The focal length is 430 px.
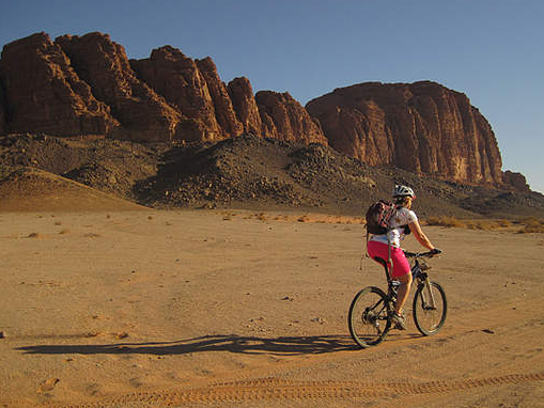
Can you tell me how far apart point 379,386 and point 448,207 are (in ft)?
265

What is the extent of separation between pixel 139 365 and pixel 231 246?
1181cm

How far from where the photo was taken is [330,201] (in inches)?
2448

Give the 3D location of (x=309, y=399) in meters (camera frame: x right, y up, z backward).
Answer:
(0.37, -1.93, -4.12)

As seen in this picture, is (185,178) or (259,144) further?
(259,144)

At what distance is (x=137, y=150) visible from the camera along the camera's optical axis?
76571 millimetres

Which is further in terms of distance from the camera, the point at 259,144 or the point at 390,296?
the point at 259,144

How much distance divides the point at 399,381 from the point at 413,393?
30 centimetres

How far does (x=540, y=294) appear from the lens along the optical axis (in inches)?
365

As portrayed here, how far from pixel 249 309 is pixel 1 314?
3.98 meters

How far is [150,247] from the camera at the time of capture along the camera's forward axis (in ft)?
51.7

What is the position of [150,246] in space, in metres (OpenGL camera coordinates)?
(-4.54, -1.59, -16.06)

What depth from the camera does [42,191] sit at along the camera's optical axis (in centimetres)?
4490

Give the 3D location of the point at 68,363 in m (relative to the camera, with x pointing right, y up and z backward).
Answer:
(-2.39, -1.88, -5.05)

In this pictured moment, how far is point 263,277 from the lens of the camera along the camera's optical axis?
1080cm

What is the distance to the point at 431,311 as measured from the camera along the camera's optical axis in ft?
20.7

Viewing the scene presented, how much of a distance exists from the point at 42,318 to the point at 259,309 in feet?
11.5

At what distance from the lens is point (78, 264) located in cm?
1171

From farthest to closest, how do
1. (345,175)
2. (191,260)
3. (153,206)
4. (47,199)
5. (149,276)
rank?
(345,175) > (153,206) > (47,199) > (191,260) > (149,276)

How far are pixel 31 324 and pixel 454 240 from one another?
20672 millimetres

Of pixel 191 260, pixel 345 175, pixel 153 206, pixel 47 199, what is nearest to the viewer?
pixel 191 260

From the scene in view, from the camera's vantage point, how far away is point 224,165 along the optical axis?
63.4 meters

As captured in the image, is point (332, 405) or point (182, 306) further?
point (182, 306)
